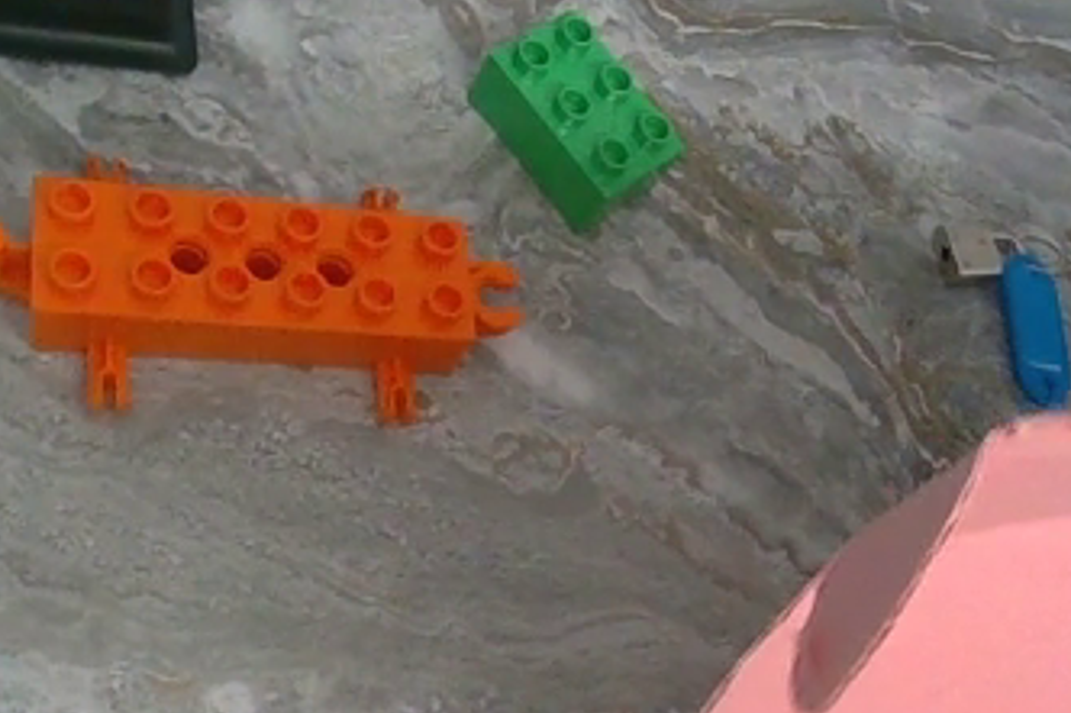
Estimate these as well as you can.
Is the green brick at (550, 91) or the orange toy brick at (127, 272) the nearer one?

the orange toy brick

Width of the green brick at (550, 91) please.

about 4.7 centimetres

